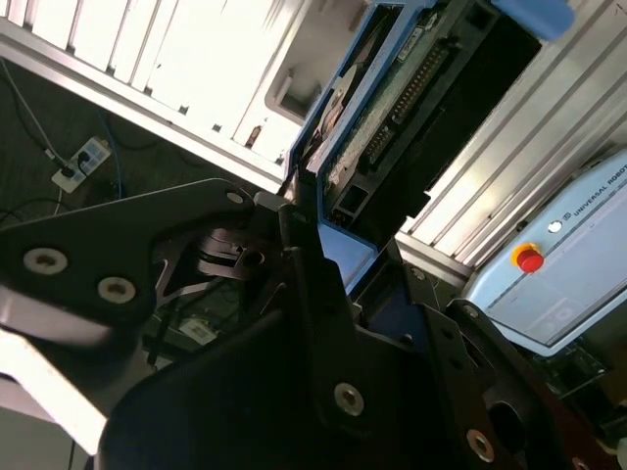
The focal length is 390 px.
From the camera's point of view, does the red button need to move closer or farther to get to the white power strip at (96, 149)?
farther

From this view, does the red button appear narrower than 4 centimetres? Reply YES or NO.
YES

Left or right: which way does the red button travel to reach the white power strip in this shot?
left

